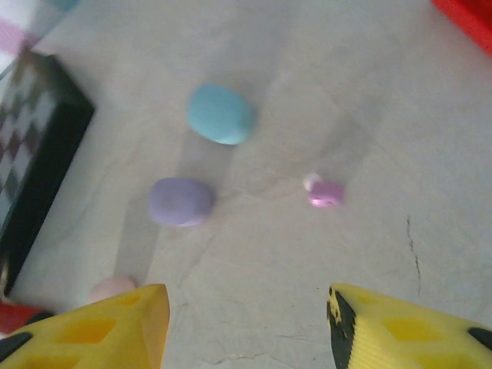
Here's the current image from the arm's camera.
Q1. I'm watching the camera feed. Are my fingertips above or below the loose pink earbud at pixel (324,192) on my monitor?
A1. below

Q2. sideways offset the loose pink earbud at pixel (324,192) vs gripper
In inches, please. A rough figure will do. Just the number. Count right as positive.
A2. +2

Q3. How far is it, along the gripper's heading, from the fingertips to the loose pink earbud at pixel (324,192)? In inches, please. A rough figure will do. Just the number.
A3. 4

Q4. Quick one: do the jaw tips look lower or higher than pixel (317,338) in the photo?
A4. higher

